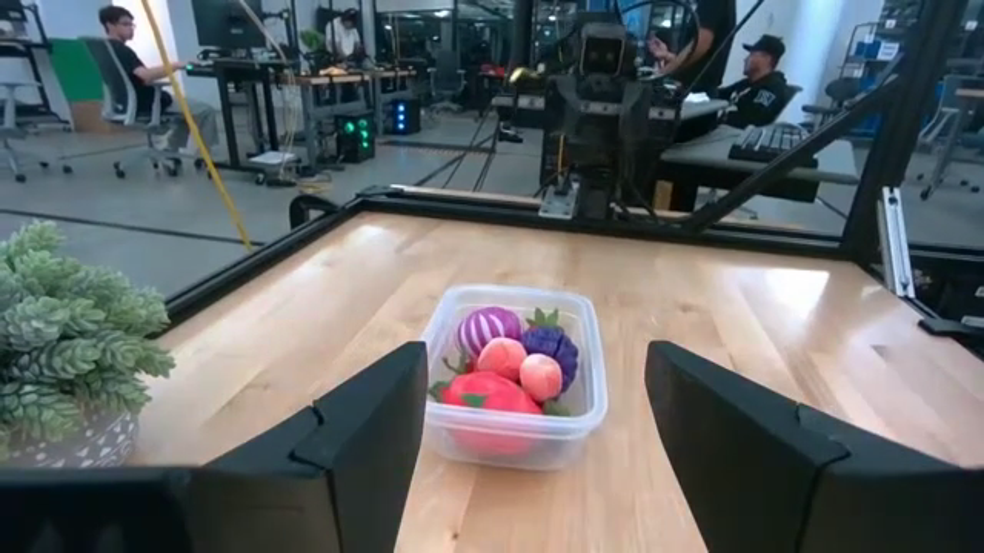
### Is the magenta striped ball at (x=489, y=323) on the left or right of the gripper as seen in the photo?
left

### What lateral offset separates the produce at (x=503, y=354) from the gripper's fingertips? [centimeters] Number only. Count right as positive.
-0.6

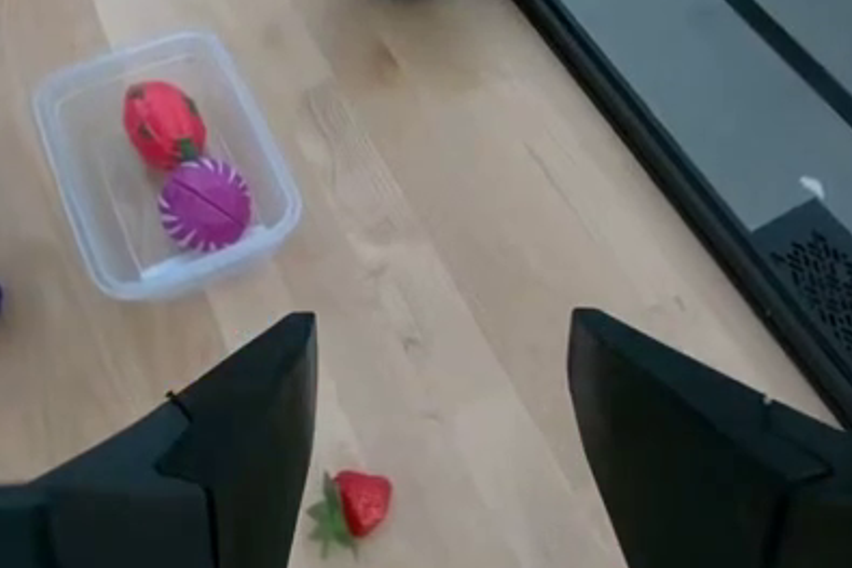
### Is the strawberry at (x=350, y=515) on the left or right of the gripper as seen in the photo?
left

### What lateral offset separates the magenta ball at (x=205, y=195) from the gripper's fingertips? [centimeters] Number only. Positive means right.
-10.8

